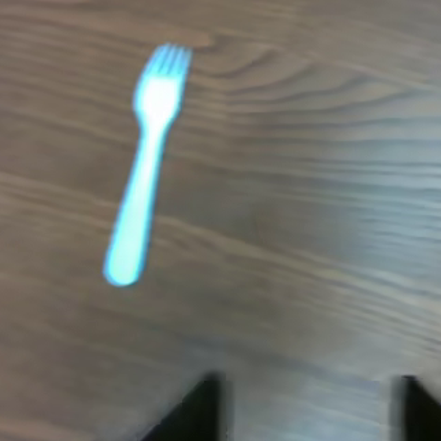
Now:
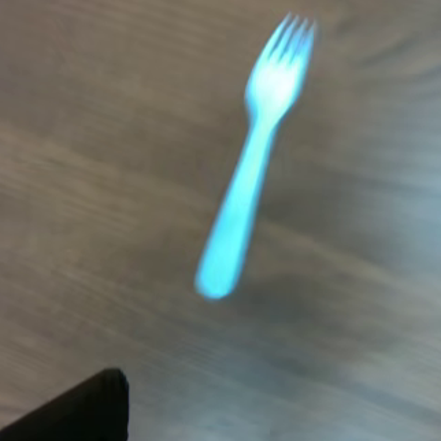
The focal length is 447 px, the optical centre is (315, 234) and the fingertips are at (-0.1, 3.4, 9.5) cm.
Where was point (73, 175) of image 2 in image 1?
out of view
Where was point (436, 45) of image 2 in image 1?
[295, 55]
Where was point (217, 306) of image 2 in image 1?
[131, 295]
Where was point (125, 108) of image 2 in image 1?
[28, 127]
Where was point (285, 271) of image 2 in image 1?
[186, 258]
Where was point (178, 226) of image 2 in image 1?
[87, 225]
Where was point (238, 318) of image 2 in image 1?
[152, 304]
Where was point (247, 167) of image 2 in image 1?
[141, 169]
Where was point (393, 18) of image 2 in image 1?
[258, 34]
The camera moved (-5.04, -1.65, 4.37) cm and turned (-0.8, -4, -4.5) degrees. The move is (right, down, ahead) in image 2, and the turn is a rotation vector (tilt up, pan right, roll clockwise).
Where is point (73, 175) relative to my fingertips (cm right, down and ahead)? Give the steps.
Match in image 1: out of view, so can't triangulate
Estimated depth: about 26.3 cm
Right of the camera: about -14.4 cm
Down from the camera: about -3.5 cm
Offset = (right, down, depth) - fingertips = (-14.4, -3.5, 26.3) - (-0.1, 3.4, 9.5) = (-14.3, -6.9, 16.8) cm
Between the fingers? no
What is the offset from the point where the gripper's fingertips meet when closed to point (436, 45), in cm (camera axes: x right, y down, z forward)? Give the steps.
Match in image 1: (295, 55)
Lens distortion: small
Without the rotation = (295, 55) rotated by (0.8, 4, 4.5) degrees = (341, 48)
Parallax in x = 341 - 436 = -95 px
Pixels from centre = 341 - 315 = 26 px
Depth = (focal length * move right - pixels from centre * move ahead) / parallax = (447 * (-5.04) - 26 * 4.37) / (-95) = (-2252.88 - 113.62) / (-95) = -2366.5 / (-95) = 24.9 cm
Right of the camera = (x - centre x) * depth / focal length = (436 - 315) * 24.9 / 447 = 6.7 cm
Down from the camera = (y - centre y) * depth / focal length = (45 - 234) * 24.9 / 447 = -10.5 cm
Offset = (right, down, depth) - fingertips = (6.7, -10.5, 24.9) - (-0.1, 3.4, 9.5) = (6.8, -13.9, 15.4) cm
Between the fingers? no
